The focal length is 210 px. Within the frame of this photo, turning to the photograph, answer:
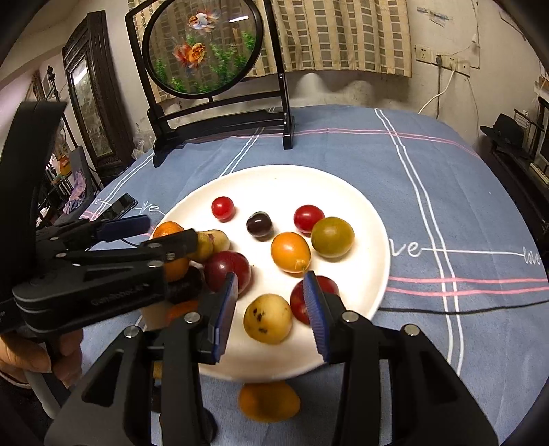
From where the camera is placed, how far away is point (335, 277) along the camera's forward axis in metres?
0.18

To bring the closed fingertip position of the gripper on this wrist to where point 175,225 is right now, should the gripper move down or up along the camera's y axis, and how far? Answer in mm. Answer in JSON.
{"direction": "up", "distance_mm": 35}

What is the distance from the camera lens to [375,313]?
0.503ft

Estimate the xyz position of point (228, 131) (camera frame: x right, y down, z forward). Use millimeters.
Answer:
(-105, -220, 464)

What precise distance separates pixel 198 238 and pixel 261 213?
7.4cm

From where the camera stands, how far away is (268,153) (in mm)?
398

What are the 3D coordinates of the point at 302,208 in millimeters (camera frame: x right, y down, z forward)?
(31, -15, 214)

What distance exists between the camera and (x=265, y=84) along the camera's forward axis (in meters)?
0.89

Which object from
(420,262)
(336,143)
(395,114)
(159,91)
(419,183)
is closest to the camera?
(420,262)

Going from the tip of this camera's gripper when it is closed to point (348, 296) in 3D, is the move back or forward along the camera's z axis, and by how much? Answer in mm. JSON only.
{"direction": "forward", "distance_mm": 34}

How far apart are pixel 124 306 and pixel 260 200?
8.61 inches

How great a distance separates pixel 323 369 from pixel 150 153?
65.5 cm

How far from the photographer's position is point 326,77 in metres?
0.82

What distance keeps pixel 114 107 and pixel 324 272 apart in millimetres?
1682

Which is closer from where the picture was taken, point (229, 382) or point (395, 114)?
point (229, 382)

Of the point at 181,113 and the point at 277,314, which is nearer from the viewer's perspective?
the point at 277,314

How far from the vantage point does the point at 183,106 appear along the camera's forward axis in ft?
3.61

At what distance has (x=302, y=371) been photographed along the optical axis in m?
0.11

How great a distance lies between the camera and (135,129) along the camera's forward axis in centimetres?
128.3

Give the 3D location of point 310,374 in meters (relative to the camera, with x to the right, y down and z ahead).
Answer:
(0.030, 0.116, 0.131)

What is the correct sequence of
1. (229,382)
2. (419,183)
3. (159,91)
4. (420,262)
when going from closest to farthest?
(229,382) → (420,262) → (419,183) → (159,91)

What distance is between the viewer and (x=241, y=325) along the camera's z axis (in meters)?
0.17

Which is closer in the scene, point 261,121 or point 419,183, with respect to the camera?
point 419,183

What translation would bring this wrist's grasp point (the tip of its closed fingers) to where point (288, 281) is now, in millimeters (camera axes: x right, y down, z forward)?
(14, 17, 62)

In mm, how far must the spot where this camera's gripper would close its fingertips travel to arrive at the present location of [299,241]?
59

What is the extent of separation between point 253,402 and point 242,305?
92 millimetres

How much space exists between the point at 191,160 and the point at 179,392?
450 mm
